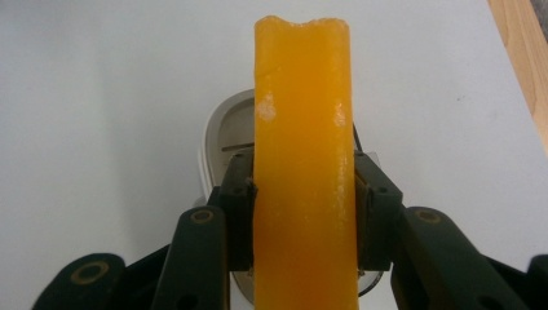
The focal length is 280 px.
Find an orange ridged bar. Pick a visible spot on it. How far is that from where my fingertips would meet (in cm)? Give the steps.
Where the fingertips would meet: pixel (295, 171), depth: about 11.2 cm
Orange ridged bar: pixel (303, 171), depth: about 8.0 cm
Ahead = object depth - fingertip depth = 8.0 - 11.2 = -3.2 cm
Right of the fingertips: about 0.0 cm
Down from the fingertips: about -0.2 cm
Straight-line distance = sqrt(ahead^2 + right^2 + down^2) = sqrt((-3.2)^2 + 0.0^2 + (-0.2)^2) = 3.2 cm
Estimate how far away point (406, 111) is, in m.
0.22
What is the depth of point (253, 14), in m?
0.22
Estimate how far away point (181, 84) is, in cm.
20.9
